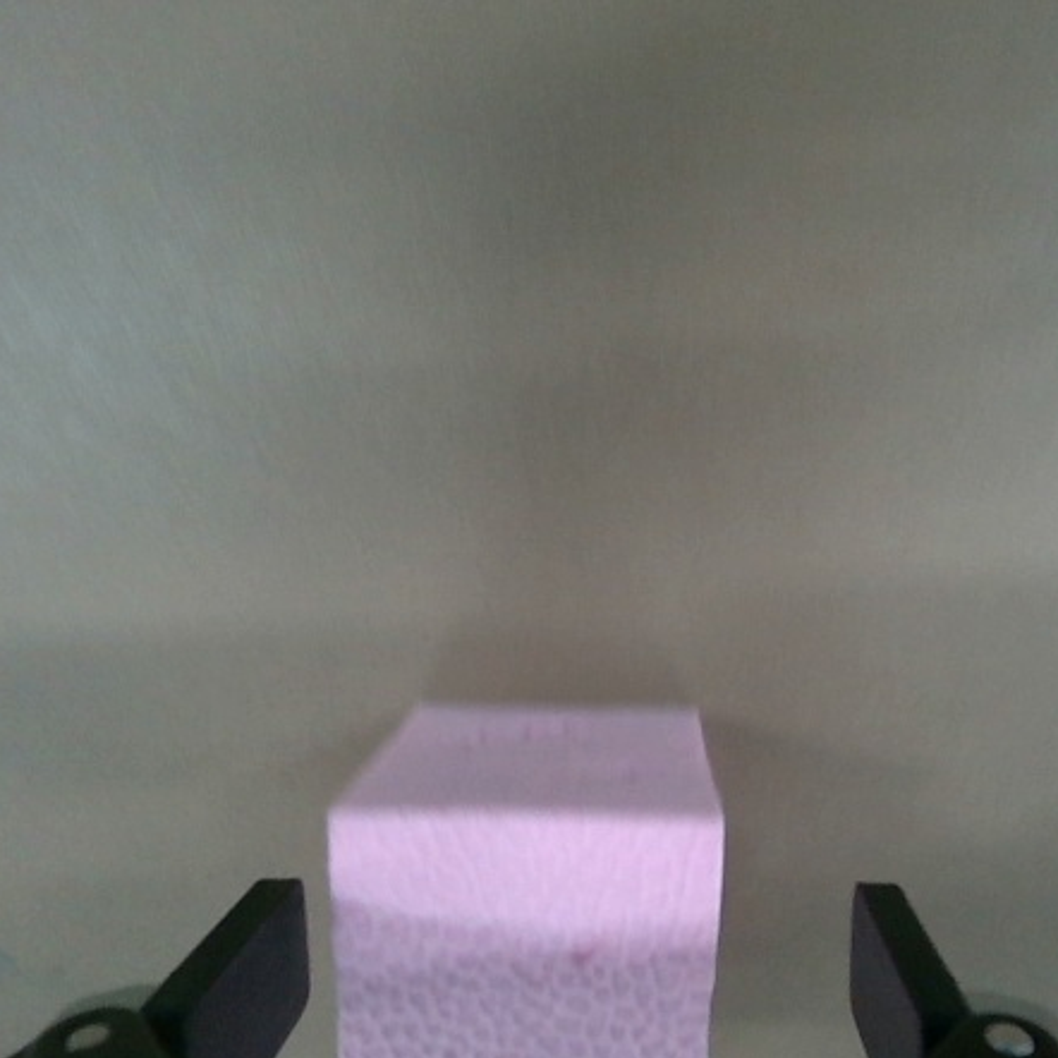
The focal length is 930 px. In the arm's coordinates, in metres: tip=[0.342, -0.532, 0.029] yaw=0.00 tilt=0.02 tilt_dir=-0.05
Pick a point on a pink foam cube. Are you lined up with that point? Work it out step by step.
Pink foam cube: at (527, 946)
Going straight down, the gripper lands at: (578, 935)
Error right in the picture ≈ -0.006 m
Error up in the picture ≈ 0.013 m
Picture right, in the arm's axes = (cos(yaw), sin(yaw)) = (cos(0.00), sin(0.00)) = (1.000, 0.000)
Picture up, in the arm's axes = (-sin(yaw), cos(yaw)) = (0.000, 1.000)
Move = error right * picture right + error up * picture up = -0.006 * (1.000, 0.000) + 0.013 * (0.000, 1.000) = (-0.006, 0.013) m
New position = tip + move = (0.342, -0.532) + (-0.006, 0.013) = (0.336, -0.519) m
Distance to move = sqrt((-0.006)^2 + 0.013^2) = 0.014 m
Lined up (within 0.02 m)? 0.014 < 0.02, so yes
